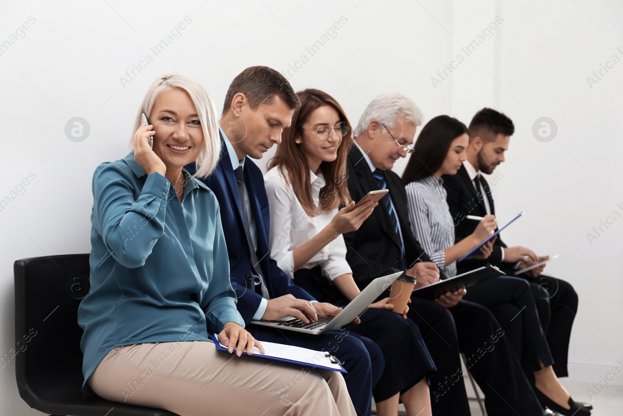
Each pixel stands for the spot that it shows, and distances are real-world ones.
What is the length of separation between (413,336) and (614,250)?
9.65ft

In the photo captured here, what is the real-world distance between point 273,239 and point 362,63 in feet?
6.20

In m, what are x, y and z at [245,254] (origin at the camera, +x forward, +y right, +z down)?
(2.02, -0.26, 0.18)

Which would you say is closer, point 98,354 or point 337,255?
point 98,354

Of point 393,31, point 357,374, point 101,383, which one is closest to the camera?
point 101,383

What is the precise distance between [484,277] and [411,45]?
231 cm

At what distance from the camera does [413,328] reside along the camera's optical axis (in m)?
2.29

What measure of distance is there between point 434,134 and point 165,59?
1.87 metres

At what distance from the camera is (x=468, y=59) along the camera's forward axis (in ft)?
15.1

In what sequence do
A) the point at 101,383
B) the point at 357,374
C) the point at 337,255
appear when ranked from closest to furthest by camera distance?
the point at 101,383
the point at 357,374
the point at 337,255

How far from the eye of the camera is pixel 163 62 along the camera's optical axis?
87.4 inches

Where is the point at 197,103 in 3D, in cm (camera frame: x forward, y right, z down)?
(168, -36, -34)

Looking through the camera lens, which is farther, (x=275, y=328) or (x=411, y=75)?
(x=411, y=75)

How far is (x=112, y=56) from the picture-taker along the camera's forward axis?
2.00 meters

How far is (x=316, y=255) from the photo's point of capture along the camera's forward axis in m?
2.50

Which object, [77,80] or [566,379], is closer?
[77,80]

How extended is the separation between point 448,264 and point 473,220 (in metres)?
0.64

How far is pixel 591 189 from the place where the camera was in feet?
14.2

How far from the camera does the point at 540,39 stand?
4461 millimetres

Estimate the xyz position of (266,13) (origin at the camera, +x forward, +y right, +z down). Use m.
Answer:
(2.85, -0.24, -1.05)

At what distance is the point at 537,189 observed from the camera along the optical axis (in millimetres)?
4473

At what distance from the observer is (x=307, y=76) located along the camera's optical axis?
10.5 ft

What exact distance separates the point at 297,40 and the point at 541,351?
2294 mm
